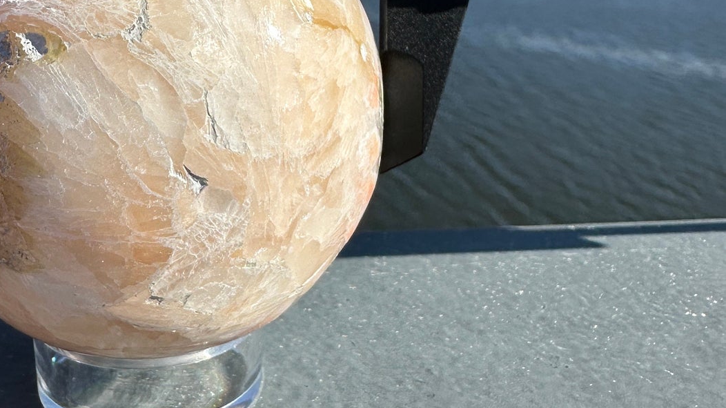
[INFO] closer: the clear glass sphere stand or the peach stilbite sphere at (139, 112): peach stilbite sphere
